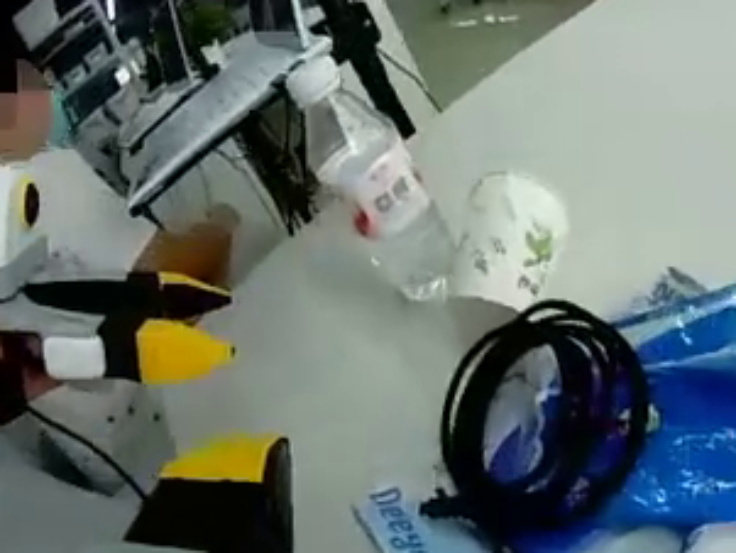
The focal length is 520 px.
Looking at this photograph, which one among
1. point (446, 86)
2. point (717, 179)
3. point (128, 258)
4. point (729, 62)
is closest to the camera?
point (717, 179)

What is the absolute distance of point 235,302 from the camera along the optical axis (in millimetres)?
517

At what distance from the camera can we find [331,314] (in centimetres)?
41.5

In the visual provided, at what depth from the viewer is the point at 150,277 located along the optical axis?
30.8 cm

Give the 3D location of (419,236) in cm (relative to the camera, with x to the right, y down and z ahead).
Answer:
(3.3, -2.6, 33.3)

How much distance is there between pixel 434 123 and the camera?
1.888 feet

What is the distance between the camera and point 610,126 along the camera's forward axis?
39.8 centimetres

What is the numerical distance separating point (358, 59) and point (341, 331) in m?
0.408

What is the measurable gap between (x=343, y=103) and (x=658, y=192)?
0.222 meters

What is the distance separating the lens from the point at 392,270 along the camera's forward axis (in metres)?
0.352

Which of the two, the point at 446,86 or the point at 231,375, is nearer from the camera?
the point at 231,375

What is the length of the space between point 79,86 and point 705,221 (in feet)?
17.157

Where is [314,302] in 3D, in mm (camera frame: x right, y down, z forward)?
(-46, 22, 440)

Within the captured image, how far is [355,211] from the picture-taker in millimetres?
319

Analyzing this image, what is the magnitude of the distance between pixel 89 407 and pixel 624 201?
0.679m

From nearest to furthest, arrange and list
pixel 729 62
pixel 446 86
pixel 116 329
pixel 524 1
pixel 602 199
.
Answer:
1. pixel 116 329
2. pixel 602 199
3. pixel 729 62
4. pixel 446 86
5. pixel 524 1

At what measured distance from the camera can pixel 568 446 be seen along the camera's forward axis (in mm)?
188

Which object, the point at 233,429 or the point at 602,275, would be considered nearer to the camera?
the point at 602,275

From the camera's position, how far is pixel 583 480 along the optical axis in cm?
18.9

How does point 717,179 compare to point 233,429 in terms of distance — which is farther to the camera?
point 233,429

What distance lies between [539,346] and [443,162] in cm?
29.6

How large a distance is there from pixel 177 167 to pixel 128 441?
1.226 feet

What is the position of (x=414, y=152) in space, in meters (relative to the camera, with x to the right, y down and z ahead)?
(0.048, -0.133, 0.547)
